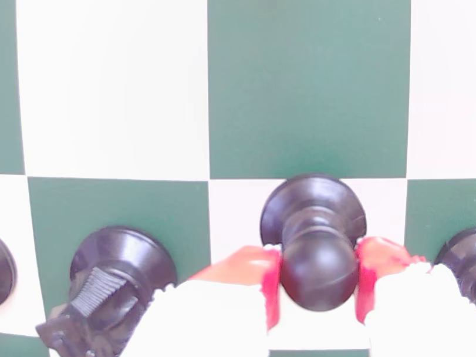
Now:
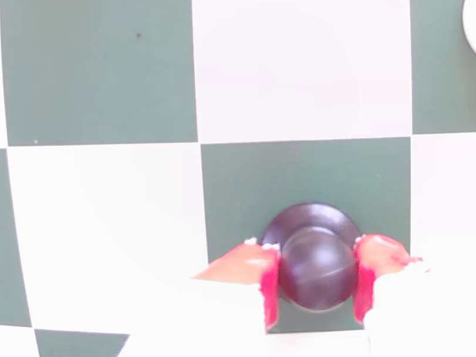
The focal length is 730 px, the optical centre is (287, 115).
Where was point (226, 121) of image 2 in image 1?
out of view
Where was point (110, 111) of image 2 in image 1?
out of view
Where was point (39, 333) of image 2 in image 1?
[32, 182]
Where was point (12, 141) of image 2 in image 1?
out of view
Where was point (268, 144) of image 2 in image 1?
out of view
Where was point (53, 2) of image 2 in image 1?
out of view
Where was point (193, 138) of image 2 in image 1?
out of view
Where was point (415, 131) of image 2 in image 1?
out of view
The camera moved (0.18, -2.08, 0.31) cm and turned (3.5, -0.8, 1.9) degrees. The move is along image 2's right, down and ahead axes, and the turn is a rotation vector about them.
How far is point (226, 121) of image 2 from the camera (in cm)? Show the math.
In image 1: out of view, so can't triangulate
Depth: about 12.7 cm
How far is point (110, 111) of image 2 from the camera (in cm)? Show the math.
In image 1: out of view, so can't triangulate
Depth: about 12.7 cm
